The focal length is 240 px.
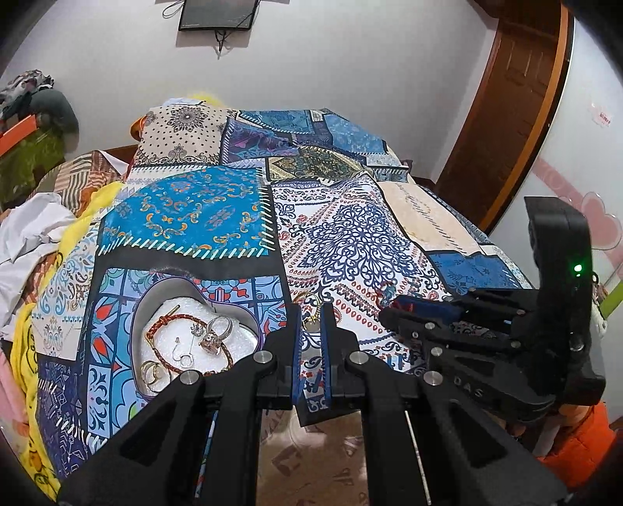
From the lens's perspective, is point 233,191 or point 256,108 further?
point 256,108

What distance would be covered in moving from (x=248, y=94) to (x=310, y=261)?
4.482ft

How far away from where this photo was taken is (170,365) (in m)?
0.127

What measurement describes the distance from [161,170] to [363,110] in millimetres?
1474

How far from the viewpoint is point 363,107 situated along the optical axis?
4.712 ft

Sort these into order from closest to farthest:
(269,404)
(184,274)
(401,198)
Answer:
1. (269,404)
2. (184,274)
3. (401,198)

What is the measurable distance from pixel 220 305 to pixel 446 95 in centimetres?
222.5

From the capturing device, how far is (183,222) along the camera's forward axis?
256 mm

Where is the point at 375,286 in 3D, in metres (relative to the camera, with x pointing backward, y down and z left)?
(-0.204, 0.031, -0.055)

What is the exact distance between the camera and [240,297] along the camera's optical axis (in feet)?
0.693

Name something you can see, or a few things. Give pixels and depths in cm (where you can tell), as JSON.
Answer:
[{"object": "bed", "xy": [218, 218], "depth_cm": 27.5}, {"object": "small gold earring", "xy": [309, 307], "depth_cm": 18.0}, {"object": "purple heart-shaped box", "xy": [163, 288], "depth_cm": 16.2}, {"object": "red braided bracelet", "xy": [185, 317]}, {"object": "dark screen", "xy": [216, 13]}]

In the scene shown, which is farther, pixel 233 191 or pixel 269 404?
pixel 233 191

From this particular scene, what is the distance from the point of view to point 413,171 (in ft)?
6.705

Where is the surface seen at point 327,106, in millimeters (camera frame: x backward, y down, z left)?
(-1370, -952, -102)

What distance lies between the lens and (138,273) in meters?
0.186

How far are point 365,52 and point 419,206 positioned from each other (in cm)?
140.1

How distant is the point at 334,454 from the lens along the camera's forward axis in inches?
3.93

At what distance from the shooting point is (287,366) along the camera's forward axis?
7.8cm
